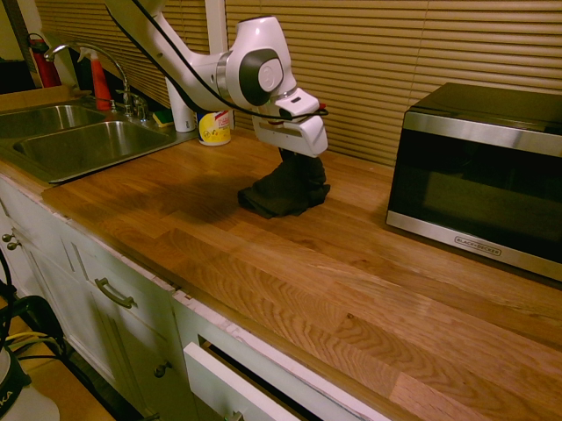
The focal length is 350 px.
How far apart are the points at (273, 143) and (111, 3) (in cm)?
39.9
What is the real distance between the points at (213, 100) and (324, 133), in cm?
20.9
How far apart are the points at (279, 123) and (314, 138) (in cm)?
8.4
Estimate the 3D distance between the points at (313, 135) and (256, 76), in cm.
15.5
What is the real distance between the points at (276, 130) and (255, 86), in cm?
18.3
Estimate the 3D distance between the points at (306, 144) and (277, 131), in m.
0.09
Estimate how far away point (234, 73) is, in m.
0.53
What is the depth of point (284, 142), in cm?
71.6
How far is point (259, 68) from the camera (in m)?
0.53
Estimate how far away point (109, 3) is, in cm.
41.8
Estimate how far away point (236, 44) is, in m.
0.56
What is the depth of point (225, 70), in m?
0.54
